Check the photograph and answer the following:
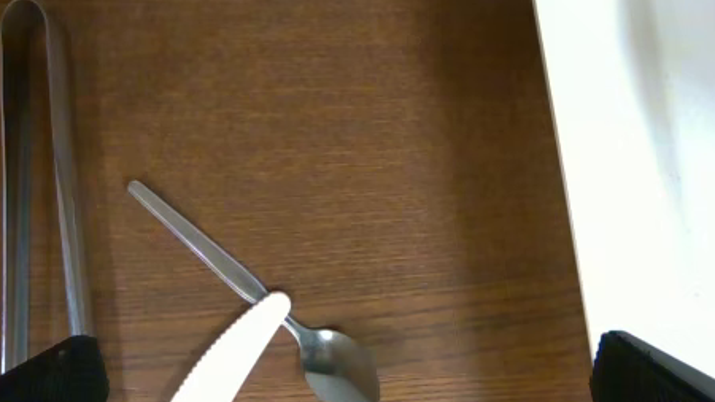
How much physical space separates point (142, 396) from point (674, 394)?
20.8 cm

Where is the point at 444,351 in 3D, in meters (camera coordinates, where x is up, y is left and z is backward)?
(-0.066, -0.038, -0.231)

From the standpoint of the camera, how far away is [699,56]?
0.726 ft

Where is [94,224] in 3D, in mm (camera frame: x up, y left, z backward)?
(-10, 114, -223)

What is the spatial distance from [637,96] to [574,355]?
124 millimetres

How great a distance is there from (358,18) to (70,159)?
143mm

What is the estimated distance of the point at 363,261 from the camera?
0.230m

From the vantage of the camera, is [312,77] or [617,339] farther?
[312,77]

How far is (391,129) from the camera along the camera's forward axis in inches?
9.24

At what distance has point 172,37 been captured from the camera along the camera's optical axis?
230 mm

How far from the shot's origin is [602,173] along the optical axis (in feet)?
0.779

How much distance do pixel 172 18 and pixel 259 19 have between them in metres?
0.040

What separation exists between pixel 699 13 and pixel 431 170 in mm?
133

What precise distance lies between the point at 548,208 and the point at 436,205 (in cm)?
5.3

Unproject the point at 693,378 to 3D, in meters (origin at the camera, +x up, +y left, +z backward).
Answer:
(-0.025, -0.048, -0.074)

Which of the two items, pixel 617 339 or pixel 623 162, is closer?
pixel 617 339

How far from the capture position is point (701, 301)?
0.237m

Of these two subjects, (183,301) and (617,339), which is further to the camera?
(183,301)

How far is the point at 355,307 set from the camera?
0.229 metres

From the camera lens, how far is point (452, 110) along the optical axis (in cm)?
23.7

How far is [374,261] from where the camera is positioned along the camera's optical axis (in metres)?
0.231
